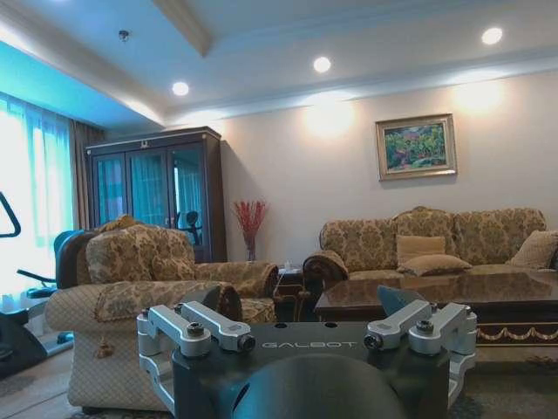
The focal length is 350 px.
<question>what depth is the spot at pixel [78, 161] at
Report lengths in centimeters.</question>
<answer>Roughly 402.3 cm from the viewpoint.</answer>
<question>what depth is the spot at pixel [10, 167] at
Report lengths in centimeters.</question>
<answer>Roughly 336.5 cm from the viewpoint.</answer>
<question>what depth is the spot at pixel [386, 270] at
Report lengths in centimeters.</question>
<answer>Roughly 328.8 cm from the viewpoint.</answer>
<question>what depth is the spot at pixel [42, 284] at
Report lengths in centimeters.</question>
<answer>Roughly 332.5 cm from the viewpoint.</answer>
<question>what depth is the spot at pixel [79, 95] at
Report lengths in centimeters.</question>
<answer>Roughly 326.7 cm from the viewpoint.</answer>
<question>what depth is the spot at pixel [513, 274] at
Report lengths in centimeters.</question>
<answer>Roughly 215.9 cm from the viewpoint.</answer>
